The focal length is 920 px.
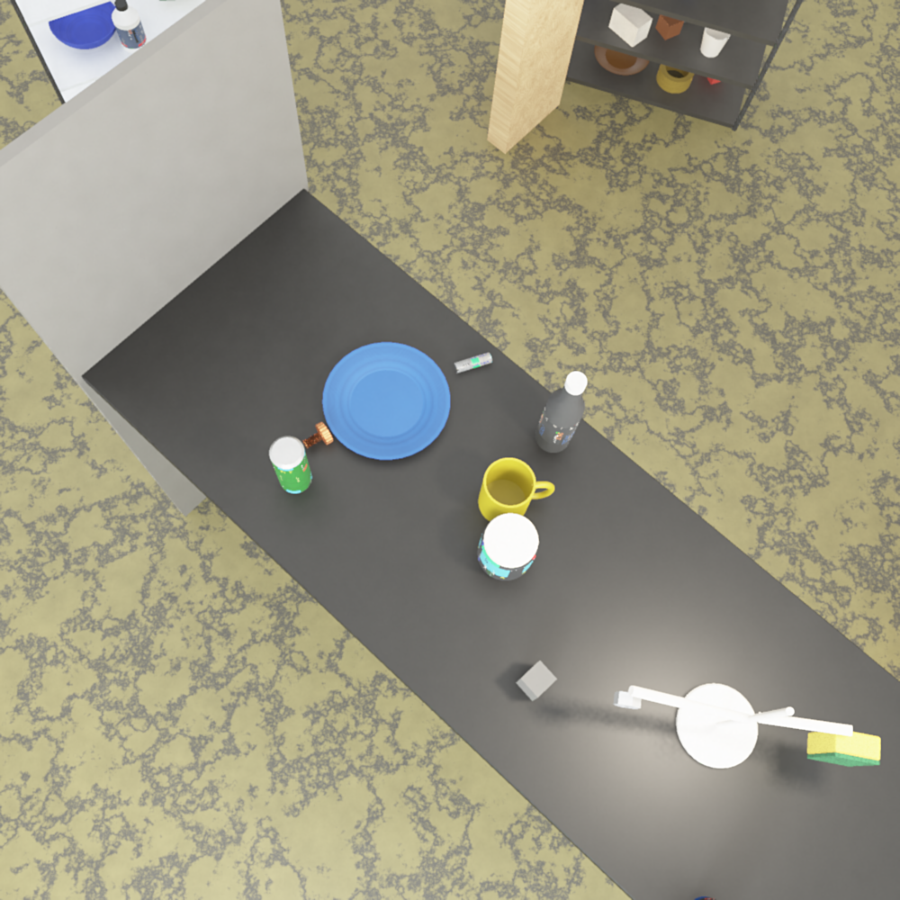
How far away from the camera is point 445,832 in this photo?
2144 millimetres

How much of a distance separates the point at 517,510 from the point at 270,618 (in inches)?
41.76

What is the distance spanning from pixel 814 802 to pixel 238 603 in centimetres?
141.9

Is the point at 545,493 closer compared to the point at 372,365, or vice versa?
the point at 545,493

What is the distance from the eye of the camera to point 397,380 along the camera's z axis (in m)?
1.597

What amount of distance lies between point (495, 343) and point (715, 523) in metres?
0.773

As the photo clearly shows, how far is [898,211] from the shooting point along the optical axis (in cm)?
281.0

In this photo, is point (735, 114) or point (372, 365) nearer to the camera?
point (372, 365)

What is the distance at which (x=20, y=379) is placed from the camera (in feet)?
8.125

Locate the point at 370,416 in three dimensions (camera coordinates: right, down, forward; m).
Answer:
(-0.136, -0.058, 1.571)

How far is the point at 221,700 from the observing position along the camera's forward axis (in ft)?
7.281

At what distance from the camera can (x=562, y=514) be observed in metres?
1.533

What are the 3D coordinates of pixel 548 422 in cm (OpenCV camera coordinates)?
(15.8, -4.4, 147.1)

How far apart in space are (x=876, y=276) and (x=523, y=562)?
6.184ft

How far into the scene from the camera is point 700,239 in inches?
107.84

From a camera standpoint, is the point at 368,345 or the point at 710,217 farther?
the point at 710,217

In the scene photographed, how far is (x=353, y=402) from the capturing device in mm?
1578
